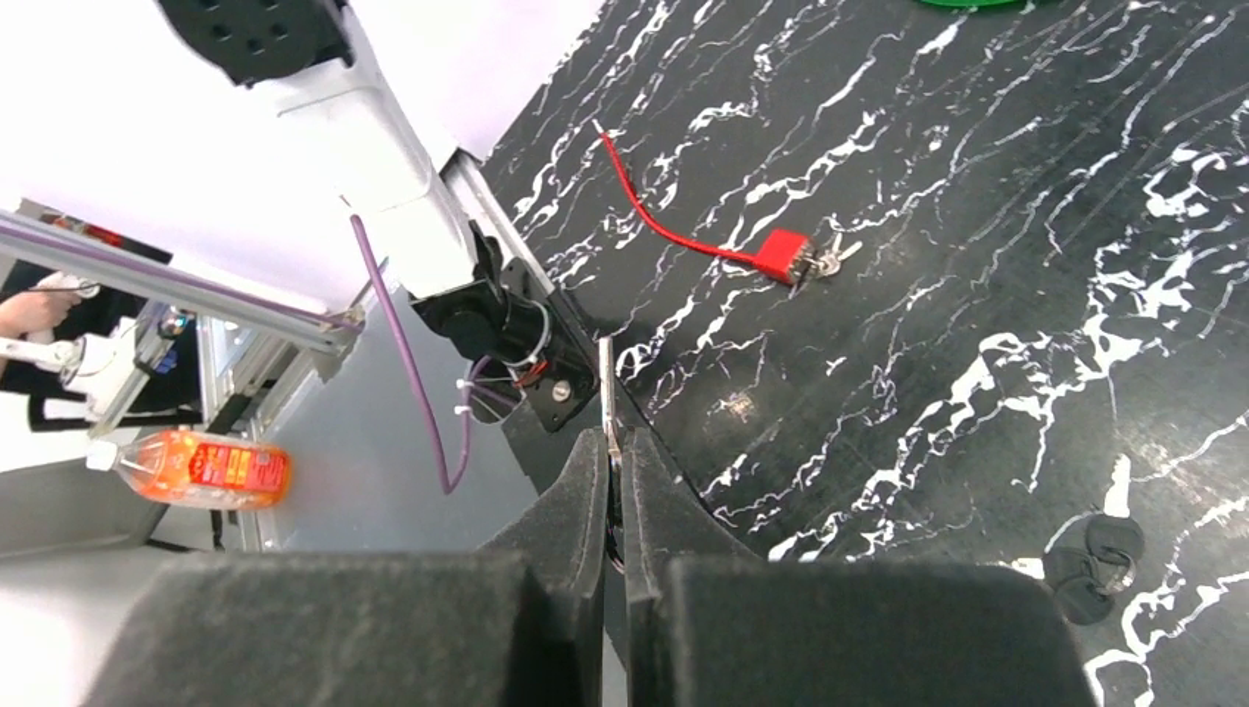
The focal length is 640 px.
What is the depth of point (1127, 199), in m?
0.35
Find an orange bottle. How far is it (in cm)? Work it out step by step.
Position in the image: (196, 470)
Edges: (184, 506), (192, 433)
Apparent span = √((192 - 184)² + (506 - 433)²) = 73 px
Physical span ≈ 8.9 cm
Distance from the camera = focal length · physical span / apparent span = 640 · 8.9 / 73 = 78.0 cm
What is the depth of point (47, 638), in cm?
187.3
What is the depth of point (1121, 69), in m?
0.37
